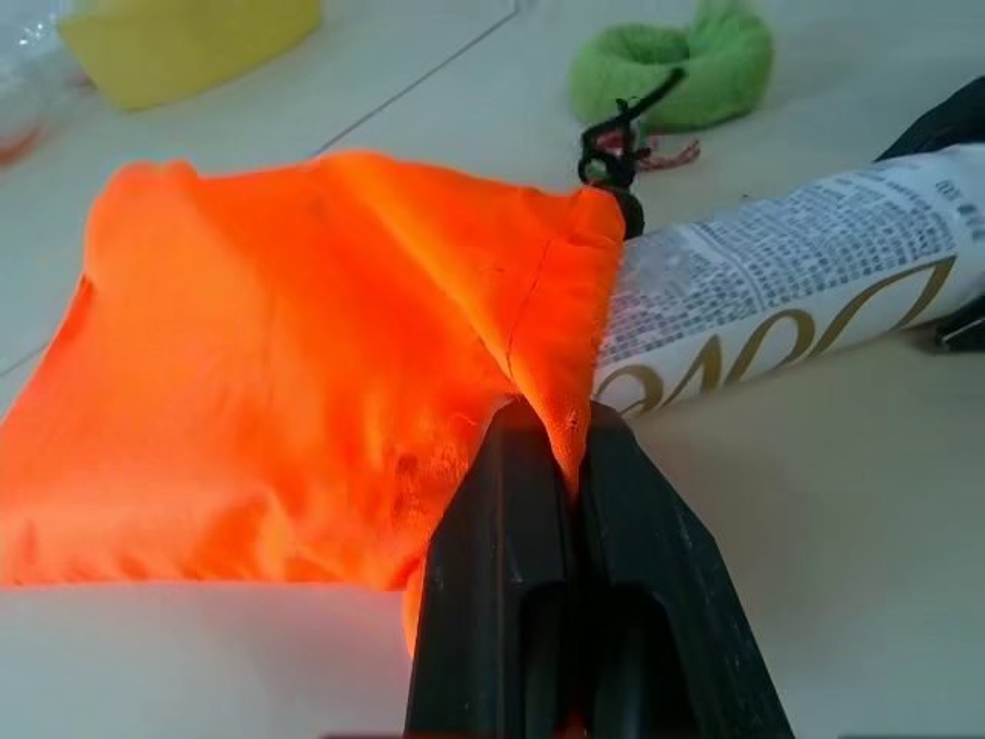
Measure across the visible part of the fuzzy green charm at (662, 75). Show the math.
Real size ≈ 6.8 cm
Opposite edges: (573, 102), (772, 43)
Size in pixels = √((772 − 573)² + (102 − 43)²) = 208 px
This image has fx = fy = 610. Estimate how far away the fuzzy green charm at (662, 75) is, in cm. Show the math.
Depth = focal length × real size ÷ size in pixels = 610 × 6.8 ÷ 208 = 19.9 cm
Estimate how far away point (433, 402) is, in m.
0.105
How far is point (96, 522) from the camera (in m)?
0.136
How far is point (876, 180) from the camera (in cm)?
13.7
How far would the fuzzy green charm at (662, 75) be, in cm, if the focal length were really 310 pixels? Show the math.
Depth = focal length × real size ÷ size in pixels = 310 × 6.8 ÷ 208 = 10.1 cm
